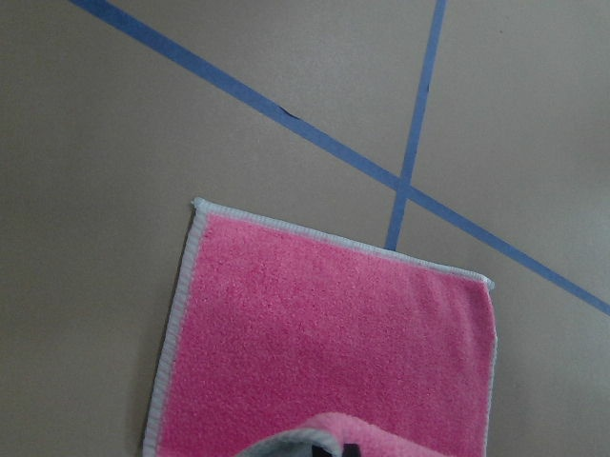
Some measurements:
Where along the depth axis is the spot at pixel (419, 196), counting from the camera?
about 31 centimeters
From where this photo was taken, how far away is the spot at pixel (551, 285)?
about 39 centimeters
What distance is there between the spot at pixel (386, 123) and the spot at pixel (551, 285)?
about 22 centimeters
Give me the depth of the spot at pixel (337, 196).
about 28 centimeters
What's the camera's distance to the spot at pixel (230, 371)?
about 23 centimeters
